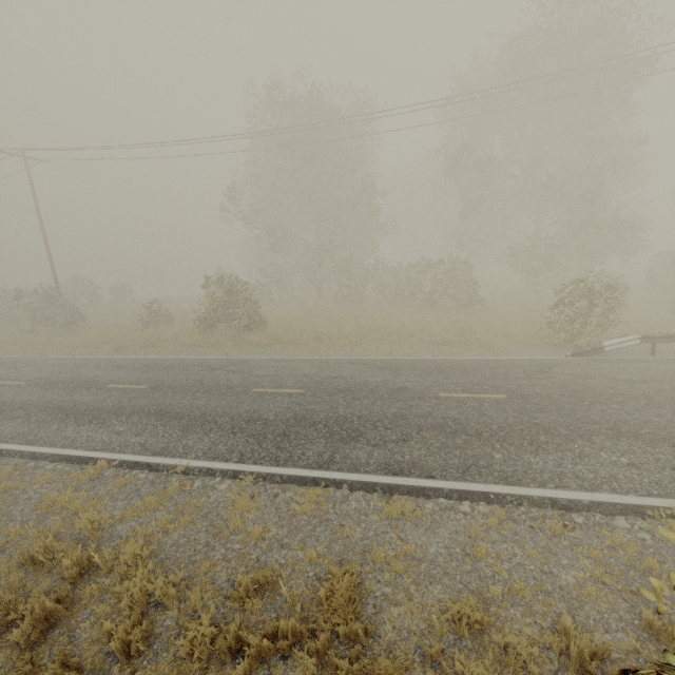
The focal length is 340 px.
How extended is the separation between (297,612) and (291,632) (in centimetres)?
22

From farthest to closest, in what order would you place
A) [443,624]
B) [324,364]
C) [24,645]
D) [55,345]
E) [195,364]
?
[55,345], [195,364], [324,364], [24,645], [443,624]

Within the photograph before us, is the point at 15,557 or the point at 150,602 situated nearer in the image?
the point at 150,602

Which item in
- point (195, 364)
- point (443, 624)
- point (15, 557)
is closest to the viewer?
point (443, 624)

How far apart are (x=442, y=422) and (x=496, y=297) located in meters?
18.0

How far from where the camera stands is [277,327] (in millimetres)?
19766

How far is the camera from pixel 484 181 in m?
21.5

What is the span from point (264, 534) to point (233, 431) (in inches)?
134

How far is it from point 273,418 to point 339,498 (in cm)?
337

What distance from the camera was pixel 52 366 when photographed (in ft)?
51.1

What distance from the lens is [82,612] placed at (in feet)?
15.3

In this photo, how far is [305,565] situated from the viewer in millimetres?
5078

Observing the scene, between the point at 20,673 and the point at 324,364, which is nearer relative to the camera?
the point at 20,673

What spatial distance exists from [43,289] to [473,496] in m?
30.1

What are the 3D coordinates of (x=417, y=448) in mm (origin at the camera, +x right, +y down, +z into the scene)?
(1733, 2421, 7344)

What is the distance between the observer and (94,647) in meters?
4.25

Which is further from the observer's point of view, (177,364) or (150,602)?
(177,364)

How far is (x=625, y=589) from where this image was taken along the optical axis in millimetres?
4324

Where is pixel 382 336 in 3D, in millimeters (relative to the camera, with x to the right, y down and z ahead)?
(2272, -27, 17109)

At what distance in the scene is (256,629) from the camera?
4.28 metres

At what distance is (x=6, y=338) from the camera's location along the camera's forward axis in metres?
22.4
